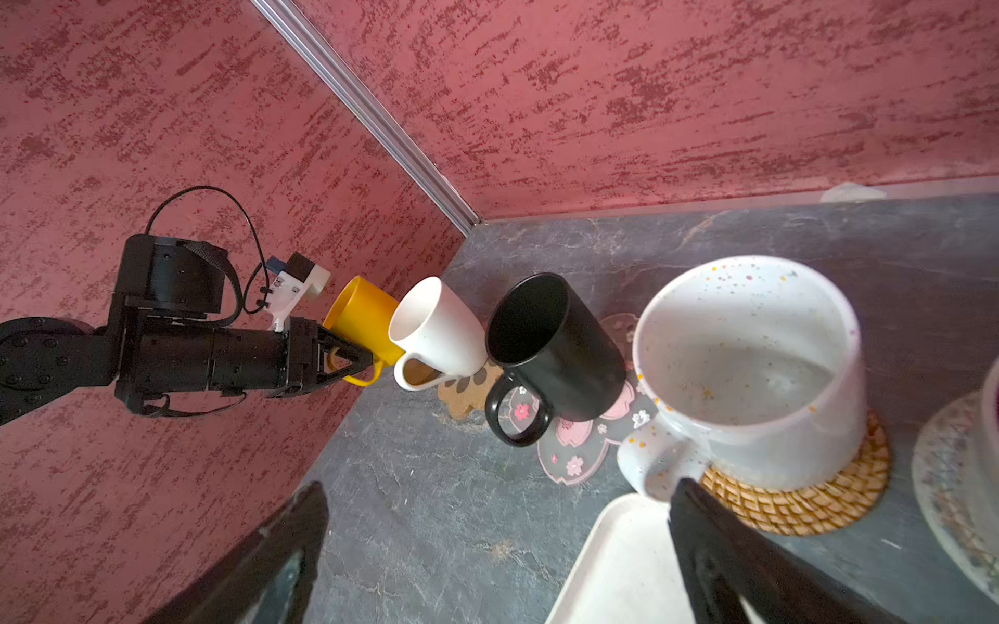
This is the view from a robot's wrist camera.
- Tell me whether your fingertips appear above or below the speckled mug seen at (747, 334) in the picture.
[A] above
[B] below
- [B] below
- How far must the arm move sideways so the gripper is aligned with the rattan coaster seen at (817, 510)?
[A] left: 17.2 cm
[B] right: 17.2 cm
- [B] right: 17.2 cm
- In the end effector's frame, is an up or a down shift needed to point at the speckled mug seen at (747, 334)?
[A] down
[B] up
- [A] down
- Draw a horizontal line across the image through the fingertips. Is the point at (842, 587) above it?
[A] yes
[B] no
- [B] no
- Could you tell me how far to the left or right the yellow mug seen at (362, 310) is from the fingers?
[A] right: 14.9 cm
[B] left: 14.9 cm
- [B] left: 14.9 cm
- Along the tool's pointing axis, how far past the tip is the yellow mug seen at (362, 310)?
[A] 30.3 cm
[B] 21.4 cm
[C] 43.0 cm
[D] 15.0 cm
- [A] 30.3 cm
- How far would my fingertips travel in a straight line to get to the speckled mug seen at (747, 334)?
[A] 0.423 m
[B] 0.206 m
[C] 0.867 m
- [B] 0.206 m
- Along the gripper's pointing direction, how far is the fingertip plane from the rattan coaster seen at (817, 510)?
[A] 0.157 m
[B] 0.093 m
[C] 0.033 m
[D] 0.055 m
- [D] 0.055 m
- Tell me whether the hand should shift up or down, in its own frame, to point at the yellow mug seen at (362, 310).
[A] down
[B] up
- [A] down
